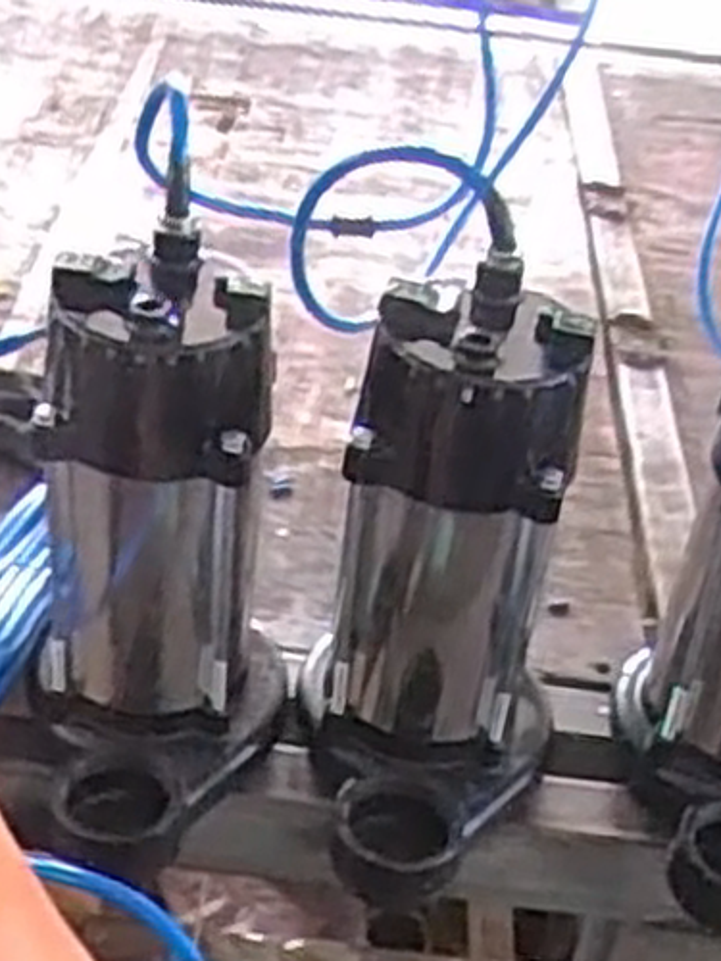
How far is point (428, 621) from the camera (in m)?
0.567
